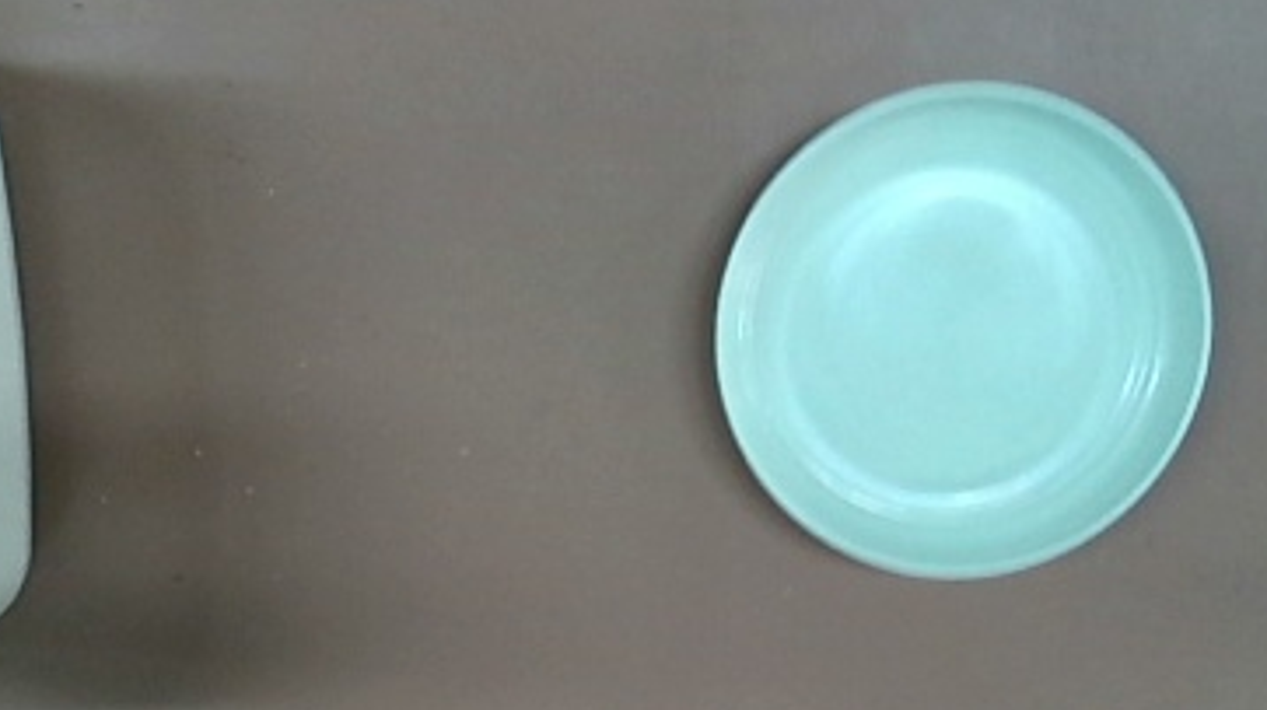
1. Would a ruler show the mint-green plate as wider than 50 centimetres? (Y/N)
N.
